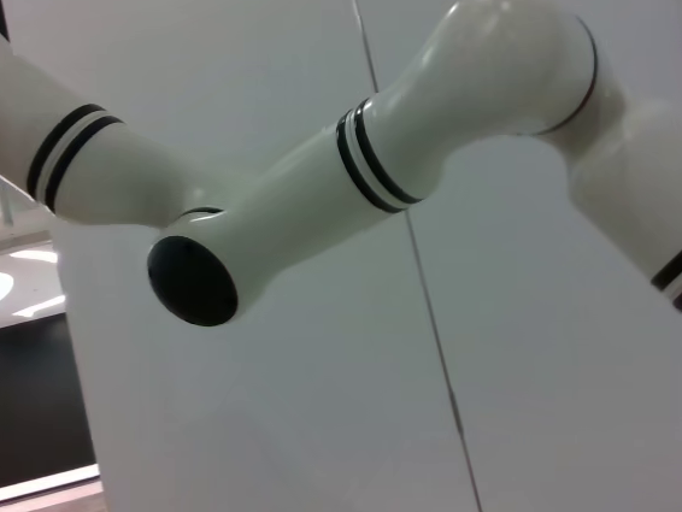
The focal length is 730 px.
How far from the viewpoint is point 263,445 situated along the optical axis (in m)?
0.789

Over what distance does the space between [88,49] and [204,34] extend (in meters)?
0.129

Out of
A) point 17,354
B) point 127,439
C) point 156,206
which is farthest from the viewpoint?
point 17,354

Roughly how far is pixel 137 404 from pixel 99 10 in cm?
43.8

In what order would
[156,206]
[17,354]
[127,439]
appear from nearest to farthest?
[156,206]
[127,439]
[17,354]

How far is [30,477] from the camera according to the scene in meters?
4.246

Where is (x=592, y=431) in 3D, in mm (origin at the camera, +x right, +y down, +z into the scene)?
(275, 193, 804)

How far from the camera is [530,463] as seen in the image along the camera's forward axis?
2.621 feet

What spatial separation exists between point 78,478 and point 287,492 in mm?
3880

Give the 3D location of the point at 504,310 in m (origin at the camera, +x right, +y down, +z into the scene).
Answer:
(0.181, 0.060, 0.812)

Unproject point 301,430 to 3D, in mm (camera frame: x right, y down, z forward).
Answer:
(-43, 190, 792)

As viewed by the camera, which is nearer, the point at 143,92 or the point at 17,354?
the point at 143,92

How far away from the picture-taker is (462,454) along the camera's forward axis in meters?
0.797

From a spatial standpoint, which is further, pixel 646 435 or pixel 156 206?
pixel 646 435

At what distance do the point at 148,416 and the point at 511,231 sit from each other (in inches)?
17.59

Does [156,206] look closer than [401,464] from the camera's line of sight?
Yes

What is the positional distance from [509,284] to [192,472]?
0.402 meters

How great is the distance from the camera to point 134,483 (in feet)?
2.552

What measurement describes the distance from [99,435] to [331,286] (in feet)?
0.970

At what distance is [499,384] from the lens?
80.5 centimetres

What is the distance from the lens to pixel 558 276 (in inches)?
32.22

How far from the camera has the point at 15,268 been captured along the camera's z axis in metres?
3.725

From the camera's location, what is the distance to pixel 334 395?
0.797m
